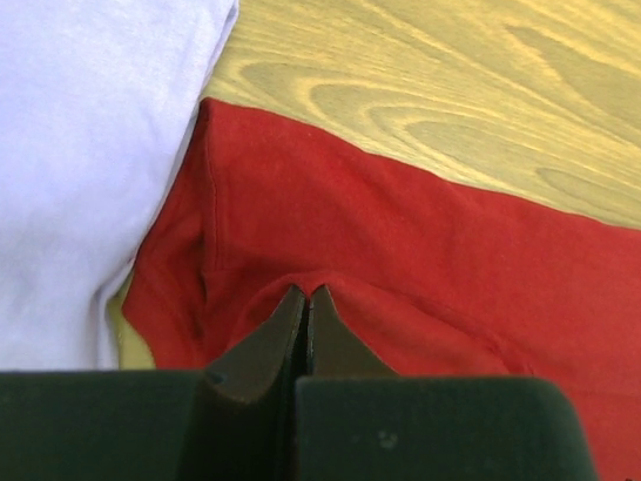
need distance the point at 181,380 to the point at 580,262
I need it in centimeters. Roughly is fine.
32
What's the 3D distance the point at 175,96 to the point at 596,341, in centimeters? Roughly is fine.
30
what is distance of the point at 596,341 to the camera
I need it in centimeters. Roughly is fine.
31
How far does the camera sit from the point at 540,129, in centimeters? Roughly is fine.
28
Is the point at 257,54 out past 10 cm from the camera? True or false?
True.
camera to the point at 181,380 distance pls
I need it in centimeters. Roughly is fine.
3
What's the length of the vector from the point at 257,54 to the point at 540,129, in centimeters? Roughly is fine.
18
The point at 149,311 — depth, in centimeters? Roughly is fine.
20
